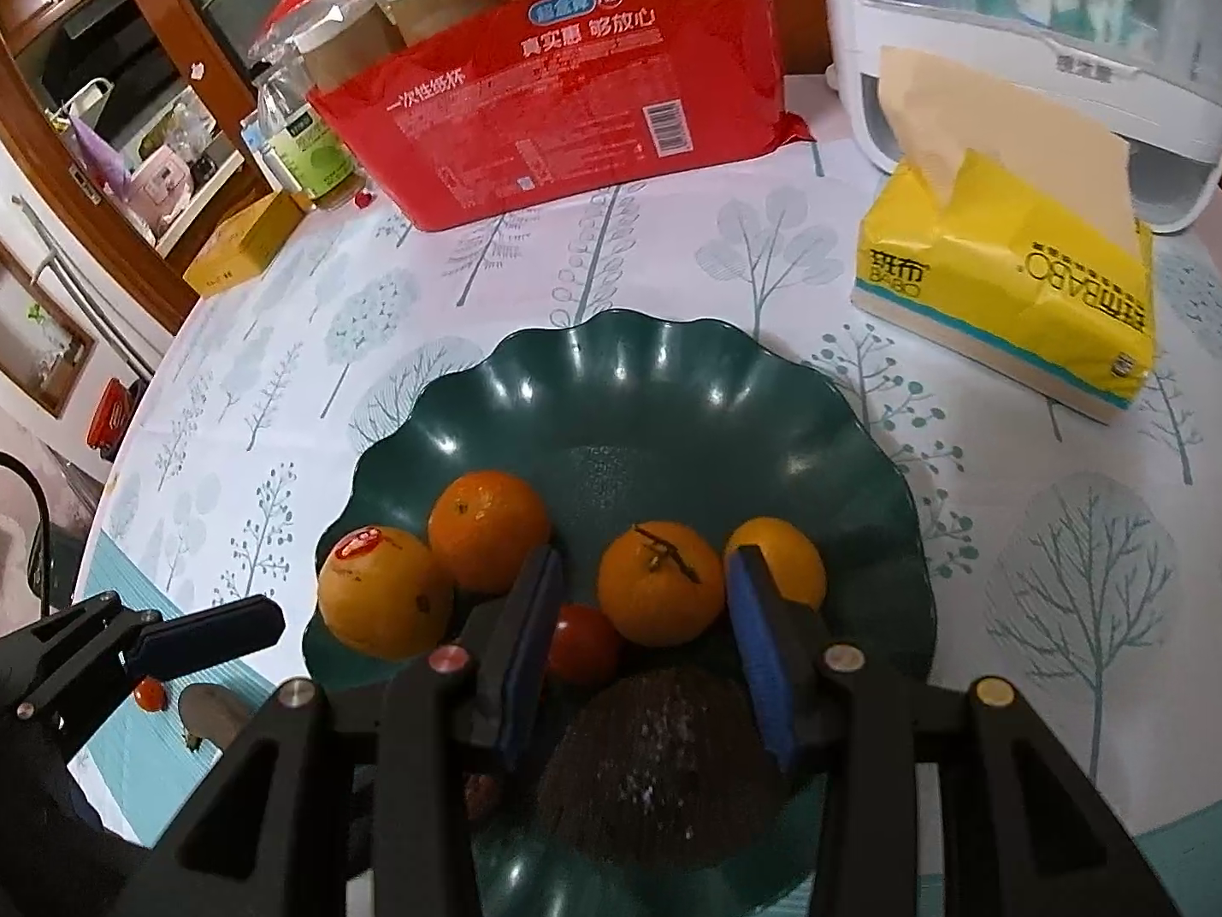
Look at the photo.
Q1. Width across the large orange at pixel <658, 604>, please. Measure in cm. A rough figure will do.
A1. Roughly 4 centimetres

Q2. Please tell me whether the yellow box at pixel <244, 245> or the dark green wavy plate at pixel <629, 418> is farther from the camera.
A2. The yellow box

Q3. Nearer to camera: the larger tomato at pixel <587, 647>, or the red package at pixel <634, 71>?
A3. The larger tomato

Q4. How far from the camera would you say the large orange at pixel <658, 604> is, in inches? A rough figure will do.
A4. Roughly 6 inches

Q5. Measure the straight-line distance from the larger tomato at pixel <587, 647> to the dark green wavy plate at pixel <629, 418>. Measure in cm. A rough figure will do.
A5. Roughly 9 centimetres

